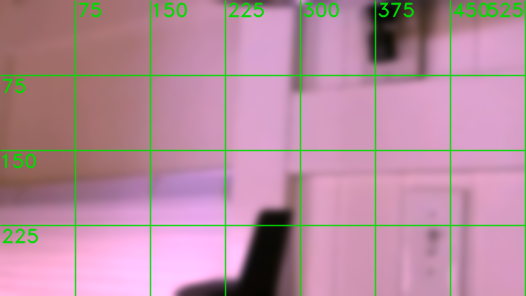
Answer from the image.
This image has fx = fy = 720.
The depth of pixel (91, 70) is fifty-two inches.
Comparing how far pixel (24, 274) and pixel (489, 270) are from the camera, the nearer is pixel (489, 270).
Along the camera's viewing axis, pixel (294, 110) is thirty-four inches out.
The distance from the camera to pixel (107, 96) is fifty-one inches.
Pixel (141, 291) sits forty-four inches from the camera.
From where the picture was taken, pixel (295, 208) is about thirty-three inches away.
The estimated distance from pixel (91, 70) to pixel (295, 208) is twenty-four inches.
